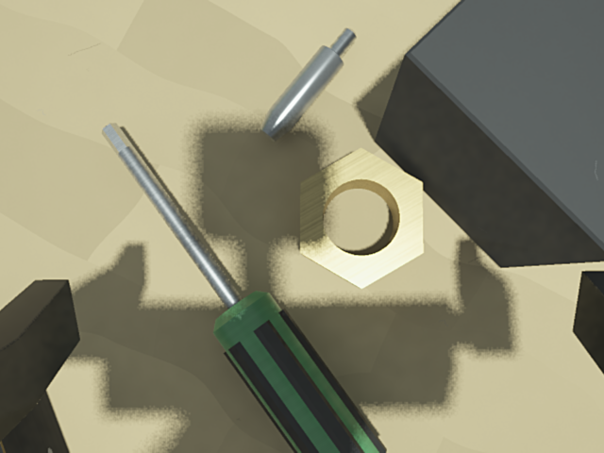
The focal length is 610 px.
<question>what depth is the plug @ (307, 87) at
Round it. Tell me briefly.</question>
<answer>The camera is 8 inches from the plug @ (307, 87).</answer>
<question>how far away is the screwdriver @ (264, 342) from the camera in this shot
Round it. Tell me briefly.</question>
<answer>I'd estimate 7 inches.</answer>
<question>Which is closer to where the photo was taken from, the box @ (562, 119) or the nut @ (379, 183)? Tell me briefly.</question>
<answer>The box is nearer.</answer>
